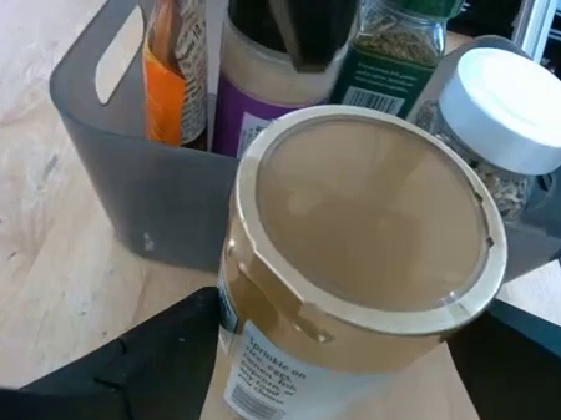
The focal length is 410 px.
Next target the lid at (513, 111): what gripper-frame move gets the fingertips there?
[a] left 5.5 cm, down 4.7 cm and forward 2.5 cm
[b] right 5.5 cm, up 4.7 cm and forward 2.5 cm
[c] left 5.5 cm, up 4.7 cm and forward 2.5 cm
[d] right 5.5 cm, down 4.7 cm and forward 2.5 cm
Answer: [b]
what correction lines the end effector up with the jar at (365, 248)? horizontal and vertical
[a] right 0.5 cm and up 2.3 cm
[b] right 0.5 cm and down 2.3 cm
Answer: [a]
